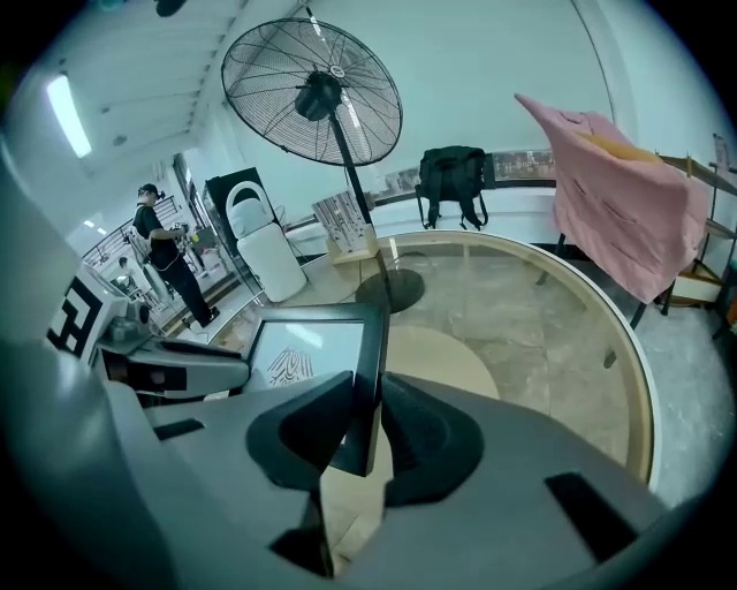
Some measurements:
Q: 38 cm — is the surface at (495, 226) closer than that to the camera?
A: No
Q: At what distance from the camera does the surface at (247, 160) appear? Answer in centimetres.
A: Approximately 171.2 cm
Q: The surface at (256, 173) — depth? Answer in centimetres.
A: Approximately 101.0 cm
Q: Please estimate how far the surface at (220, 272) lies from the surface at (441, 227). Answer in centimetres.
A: Approximately 335.7 cm
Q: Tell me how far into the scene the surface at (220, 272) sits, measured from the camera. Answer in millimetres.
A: Approximately 2465 mm
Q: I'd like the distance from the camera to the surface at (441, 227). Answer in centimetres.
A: Approximately 101.4 cm
